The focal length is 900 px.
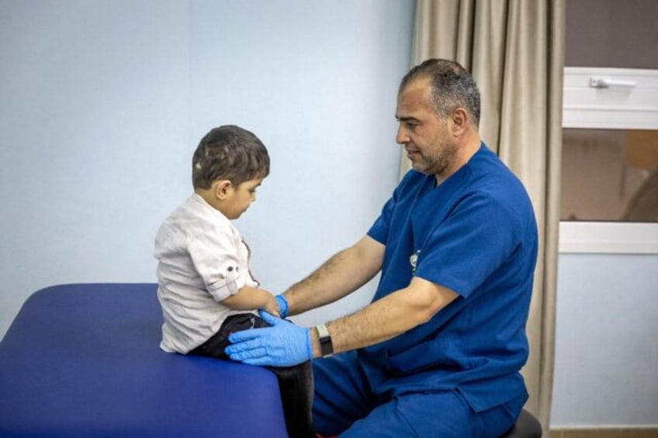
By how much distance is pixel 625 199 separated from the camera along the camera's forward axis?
3.70 metres

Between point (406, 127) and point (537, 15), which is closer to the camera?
point (406, 127)

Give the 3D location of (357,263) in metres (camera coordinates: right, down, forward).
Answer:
(0.08, 0.12, 2.42)

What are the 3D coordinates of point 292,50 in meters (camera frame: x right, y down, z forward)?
(-0.12, -0.54, 2.88)

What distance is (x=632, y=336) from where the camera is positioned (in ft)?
10.3

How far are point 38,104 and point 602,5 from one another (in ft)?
6.75

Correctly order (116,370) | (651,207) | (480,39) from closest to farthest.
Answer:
(116,370)
(480,39)
(651,207)

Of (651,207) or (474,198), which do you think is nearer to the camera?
(474,198)

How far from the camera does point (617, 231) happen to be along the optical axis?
3.10 metres

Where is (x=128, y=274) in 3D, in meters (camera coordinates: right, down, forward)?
(-0.66, 0.18, 2.93)

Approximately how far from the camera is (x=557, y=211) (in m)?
2.87

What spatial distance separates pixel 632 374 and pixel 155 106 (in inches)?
74.1

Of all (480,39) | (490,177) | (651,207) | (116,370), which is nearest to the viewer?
(116,370)

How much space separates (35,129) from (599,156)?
2.29m

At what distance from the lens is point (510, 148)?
2842mm

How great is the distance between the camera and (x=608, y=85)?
119 inches

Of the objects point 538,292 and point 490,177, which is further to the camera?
point 538,292

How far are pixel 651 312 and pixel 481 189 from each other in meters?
1.44

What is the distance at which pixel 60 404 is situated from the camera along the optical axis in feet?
5.00

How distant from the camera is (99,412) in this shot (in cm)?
149

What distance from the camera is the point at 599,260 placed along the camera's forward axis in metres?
3.10

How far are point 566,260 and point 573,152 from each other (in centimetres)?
80

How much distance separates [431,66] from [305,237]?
102 centimetres
